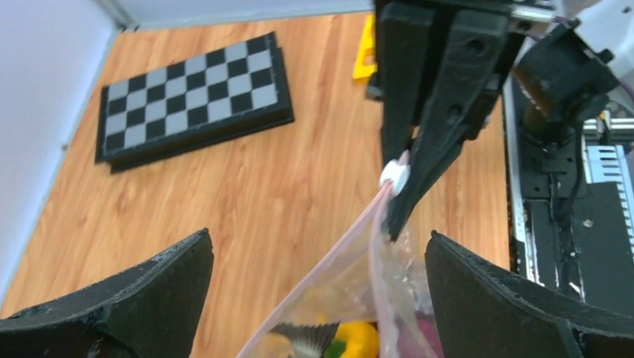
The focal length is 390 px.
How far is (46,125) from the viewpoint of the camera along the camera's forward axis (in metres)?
0.669

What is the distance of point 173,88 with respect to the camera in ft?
2.067

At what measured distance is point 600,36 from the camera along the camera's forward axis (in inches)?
14.04

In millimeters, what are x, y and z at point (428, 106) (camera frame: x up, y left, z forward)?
(35, -54, 188)

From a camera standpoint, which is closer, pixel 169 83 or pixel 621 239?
pixel 621 239

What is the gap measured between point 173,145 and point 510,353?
58.4 cm

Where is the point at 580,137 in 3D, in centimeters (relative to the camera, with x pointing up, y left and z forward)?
(5.0, -31.9, 46.1)

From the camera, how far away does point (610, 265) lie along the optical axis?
1.340ft

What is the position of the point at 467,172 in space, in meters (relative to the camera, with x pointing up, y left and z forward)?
(0.008, -0.194, 0.495)

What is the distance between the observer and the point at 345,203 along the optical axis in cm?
51.6

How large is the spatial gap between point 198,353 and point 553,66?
51.4cm

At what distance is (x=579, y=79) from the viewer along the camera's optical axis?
366mm

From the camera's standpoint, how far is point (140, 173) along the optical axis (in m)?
0.620

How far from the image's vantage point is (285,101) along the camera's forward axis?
56.8 cm

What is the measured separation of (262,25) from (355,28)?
0.172 m

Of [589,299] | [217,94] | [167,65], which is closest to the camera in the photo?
[589,299]

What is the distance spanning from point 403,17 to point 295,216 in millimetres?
383

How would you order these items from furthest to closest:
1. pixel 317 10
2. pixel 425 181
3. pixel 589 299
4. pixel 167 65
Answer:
pixel 317 10 > pixel 167 65 > pixel 589 299 > pixel 425 181

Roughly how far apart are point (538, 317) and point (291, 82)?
59.1cm

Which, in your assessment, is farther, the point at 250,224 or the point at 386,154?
the point at 250,224

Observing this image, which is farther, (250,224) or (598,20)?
(250,224)

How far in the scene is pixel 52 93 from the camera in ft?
2.229

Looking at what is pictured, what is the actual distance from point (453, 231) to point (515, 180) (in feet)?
0.334
